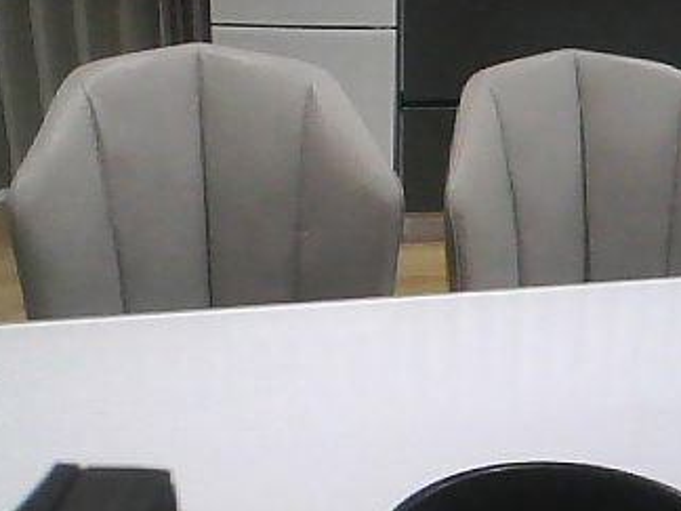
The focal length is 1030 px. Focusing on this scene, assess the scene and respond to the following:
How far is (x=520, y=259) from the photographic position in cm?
140.5

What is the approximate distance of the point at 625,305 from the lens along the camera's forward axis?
3.131 feet

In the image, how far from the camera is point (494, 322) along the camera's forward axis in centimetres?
91.7

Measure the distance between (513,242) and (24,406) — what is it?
0.772m

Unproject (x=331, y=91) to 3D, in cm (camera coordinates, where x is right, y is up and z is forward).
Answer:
(-1.1, 21.5, 138.6)

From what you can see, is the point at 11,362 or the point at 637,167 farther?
the point at 637,167

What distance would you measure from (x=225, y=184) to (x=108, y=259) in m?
0.179

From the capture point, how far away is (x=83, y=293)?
1.273 meters

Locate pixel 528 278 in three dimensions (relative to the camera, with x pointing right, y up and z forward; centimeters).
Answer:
(26.0, -3.1, 141.5)

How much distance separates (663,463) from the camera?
26.58 inches

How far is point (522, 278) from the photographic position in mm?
1410

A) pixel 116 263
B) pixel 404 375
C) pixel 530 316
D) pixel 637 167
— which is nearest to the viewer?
pixel 404 375

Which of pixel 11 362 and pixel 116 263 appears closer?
pixel 11 362

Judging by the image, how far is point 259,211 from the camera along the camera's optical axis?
137.0cm

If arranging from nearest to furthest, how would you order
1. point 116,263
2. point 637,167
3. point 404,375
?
1. point 404,375
2. point 116,263
3. point 637,167

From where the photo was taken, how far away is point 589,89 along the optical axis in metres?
1.453

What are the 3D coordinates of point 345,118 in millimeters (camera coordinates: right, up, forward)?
(8, 177, 1365)

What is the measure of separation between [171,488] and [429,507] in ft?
1.296

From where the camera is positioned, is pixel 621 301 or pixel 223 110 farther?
pixel 223 110

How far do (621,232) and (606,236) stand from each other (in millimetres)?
22

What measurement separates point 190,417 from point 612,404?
0.310 m

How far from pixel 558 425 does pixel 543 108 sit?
78.2 cm

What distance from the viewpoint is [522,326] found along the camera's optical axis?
906mm
